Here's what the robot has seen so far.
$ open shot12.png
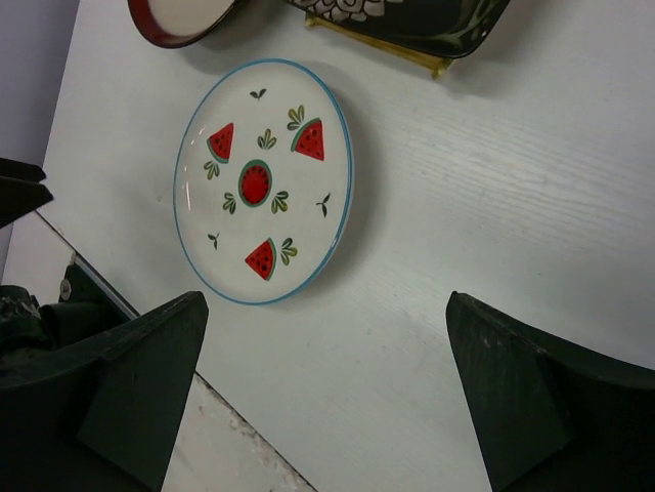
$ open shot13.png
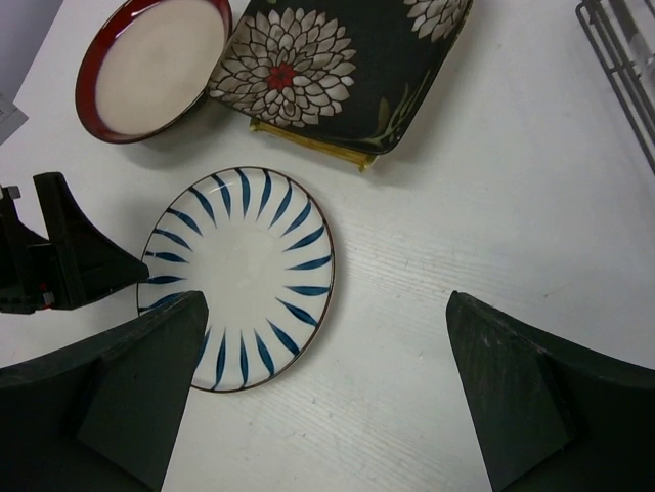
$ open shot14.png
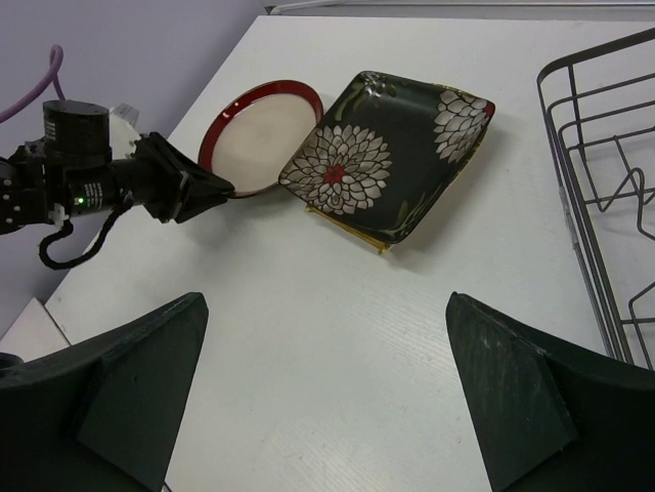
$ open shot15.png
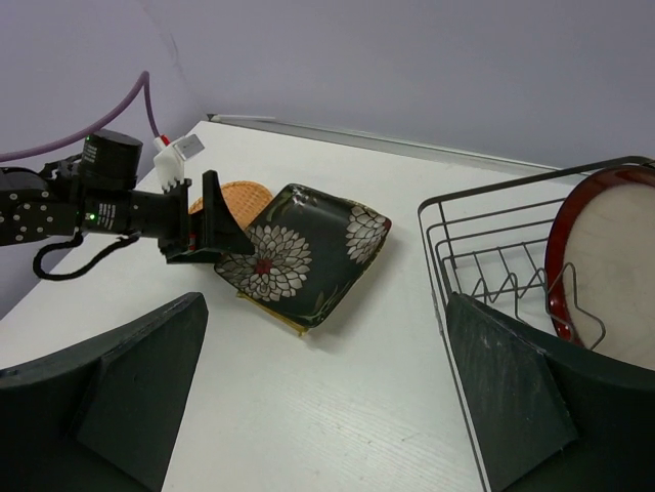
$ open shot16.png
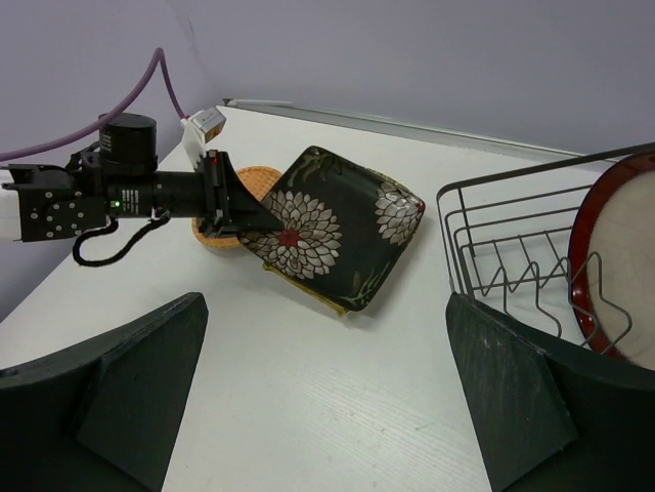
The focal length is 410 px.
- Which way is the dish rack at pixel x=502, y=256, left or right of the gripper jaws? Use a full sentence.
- From the hand's current position, the dish rack at pixel x=502, y=256 is to the right.
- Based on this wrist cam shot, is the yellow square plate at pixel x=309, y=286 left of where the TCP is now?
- Yes.
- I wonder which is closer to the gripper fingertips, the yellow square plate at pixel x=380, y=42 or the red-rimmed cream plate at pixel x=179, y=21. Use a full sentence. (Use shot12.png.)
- Relative to the fingertips, the closer of the yellow square plate at pixel x=380, y=42 and the red-rimmed cream plate at pixel x=179, y=21 is the yellow square plate.
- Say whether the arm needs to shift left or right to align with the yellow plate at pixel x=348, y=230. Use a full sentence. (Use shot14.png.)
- Compared with the jaws, the yellow plate at pixel x=348, y=230 is off to the right.
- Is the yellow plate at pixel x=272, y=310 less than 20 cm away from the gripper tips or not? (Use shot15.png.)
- No.
